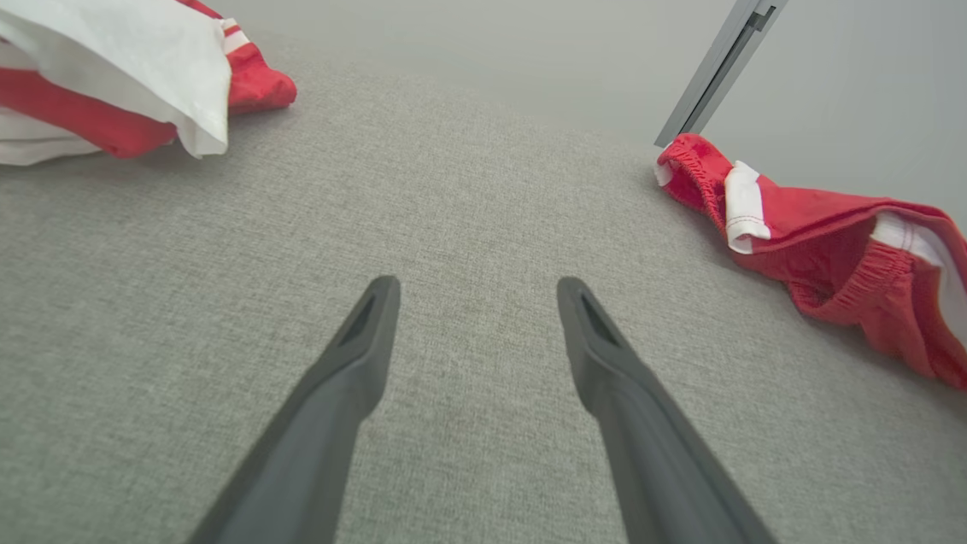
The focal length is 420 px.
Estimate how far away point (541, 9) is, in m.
0.619
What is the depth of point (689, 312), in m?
0.221
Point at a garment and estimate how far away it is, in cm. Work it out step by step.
Location: (835, 230)
Edge pixels: (829, 322), (893, 199)
Size in the image = sqrt((893 - 829)**2 + (322 - 199)**2) = 139 px
Actual size ~ 7.3 cm
Distance = focal length * actual size / size in the image = 420 * 7.3 / 139 = 22.1 cm
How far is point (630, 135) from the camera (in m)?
0.722
